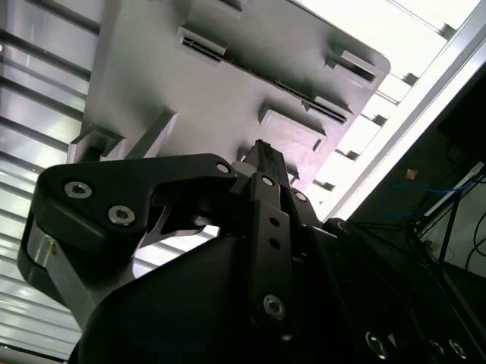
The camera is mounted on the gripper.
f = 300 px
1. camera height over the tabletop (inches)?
10.1in
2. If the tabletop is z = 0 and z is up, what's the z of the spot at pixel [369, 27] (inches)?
0.0in
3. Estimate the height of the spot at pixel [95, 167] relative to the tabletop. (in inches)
7.2in
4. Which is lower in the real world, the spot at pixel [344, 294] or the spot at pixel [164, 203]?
The spot at pixel [164, 203]
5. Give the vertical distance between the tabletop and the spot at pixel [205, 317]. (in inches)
8.6in
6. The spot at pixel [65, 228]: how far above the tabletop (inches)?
8.0in
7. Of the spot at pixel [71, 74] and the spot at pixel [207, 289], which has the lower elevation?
The spot at pixel [71, 74]
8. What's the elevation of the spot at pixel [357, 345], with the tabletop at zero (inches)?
8.7in
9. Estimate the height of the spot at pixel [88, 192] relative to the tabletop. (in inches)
7.6in
